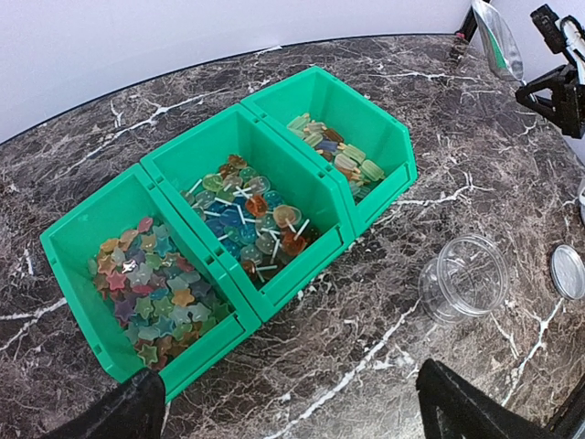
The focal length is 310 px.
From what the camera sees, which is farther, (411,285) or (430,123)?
(430,123)

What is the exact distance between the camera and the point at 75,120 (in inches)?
15.68

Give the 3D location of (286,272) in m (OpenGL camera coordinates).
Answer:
(0.001, -0.044, -0.265)

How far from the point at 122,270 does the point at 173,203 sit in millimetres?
101

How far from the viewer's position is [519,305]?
307mm

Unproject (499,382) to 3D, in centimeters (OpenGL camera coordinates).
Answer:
(24.1, -18.2, -26.3)

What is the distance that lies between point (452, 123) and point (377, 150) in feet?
0.660

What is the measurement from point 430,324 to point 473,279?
3.29 inches

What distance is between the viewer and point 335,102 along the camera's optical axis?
36.4cm

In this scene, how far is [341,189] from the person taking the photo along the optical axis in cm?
27.5

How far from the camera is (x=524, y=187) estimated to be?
399 millimetres

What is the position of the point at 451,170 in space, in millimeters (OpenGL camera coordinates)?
(234, 71, -397)

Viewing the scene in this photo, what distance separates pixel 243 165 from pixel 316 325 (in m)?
0.192

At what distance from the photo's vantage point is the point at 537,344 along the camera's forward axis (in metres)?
0.283

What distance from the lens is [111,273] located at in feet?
0.919

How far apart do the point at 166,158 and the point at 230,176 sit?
0.083 meters

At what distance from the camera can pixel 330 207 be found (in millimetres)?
282

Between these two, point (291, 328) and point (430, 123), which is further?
point (430, 123)

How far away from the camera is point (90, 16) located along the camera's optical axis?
328mm

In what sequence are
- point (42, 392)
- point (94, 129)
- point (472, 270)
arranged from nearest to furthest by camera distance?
point (42, 392) → point (472, 270) → point (94, 129)

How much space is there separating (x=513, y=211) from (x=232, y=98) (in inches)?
17.50

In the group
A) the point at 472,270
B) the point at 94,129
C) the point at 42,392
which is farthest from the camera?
the point at 94,129

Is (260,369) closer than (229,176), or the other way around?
(260,369)
